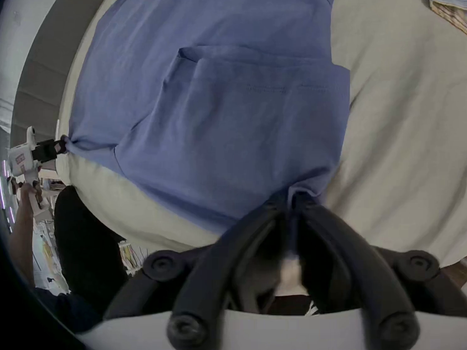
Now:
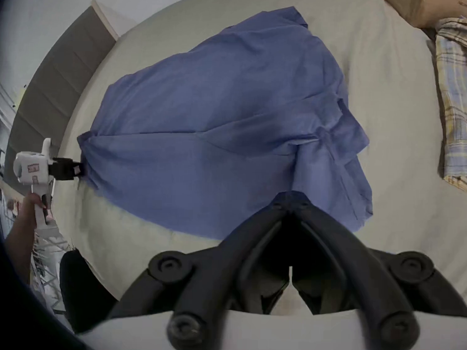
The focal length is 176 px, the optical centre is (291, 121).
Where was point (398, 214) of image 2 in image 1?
[372, 22]
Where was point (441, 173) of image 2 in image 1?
[426, 2]
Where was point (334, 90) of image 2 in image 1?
out of view
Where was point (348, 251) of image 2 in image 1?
on the gripper
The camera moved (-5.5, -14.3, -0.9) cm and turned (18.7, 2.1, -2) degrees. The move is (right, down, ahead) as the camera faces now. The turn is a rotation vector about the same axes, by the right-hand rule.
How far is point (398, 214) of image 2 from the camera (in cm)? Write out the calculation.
Same point in image 1: (372, 22)
Lens distortion: too large to triangulate
Depth ≈ 15.8 cm
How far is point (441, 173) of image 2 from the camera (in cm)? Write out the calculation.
Same point in image 1: (426, 2)
Lens distortion: too large to triangulate
Depth ≈ 16.9 cm
